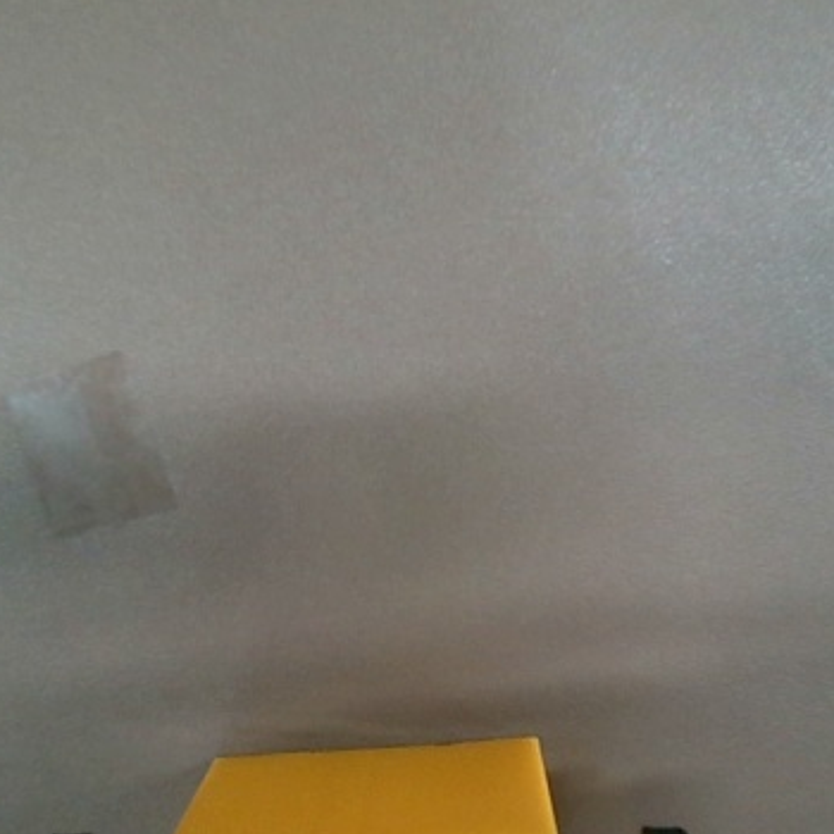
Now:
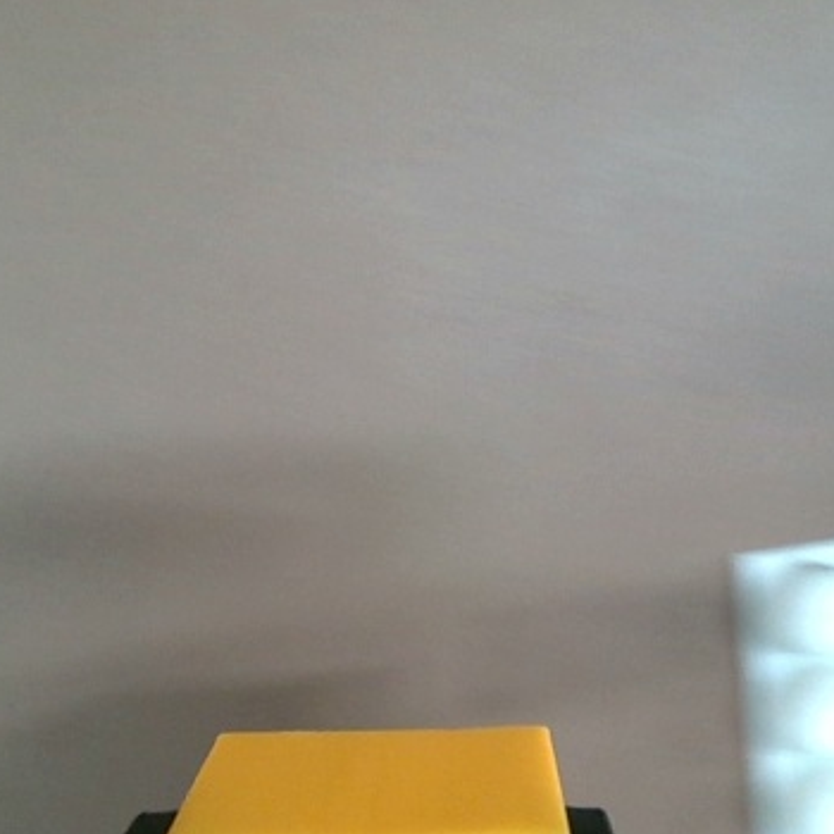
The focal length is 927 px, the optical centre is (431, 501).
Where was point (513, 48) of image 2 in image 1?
out of view
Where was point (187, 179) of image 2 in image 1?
out of view
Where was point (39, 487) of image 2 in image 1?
out of view
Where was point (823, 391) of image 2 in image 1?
out of view
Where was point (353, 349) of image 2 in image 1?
out of view
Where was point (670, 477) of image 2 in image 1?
out of view
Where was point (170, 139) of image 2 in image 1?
out of view
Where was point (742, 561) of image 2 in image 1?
out of view
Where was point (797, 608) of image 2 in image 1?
out of view
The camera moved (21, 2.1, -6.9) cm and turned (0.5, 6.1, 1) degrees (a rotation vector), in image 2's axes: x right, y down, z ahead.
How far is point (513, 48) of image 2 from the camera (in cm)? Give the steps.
Same point in image 1: out of view, so can't triangulate
Estimated depth ≈ 24.9 cm
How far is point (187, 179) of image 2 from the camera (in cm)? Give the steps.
Same point in image 1: out of view, so can't triangulate
Estimated depth ≈ 24.5 cm
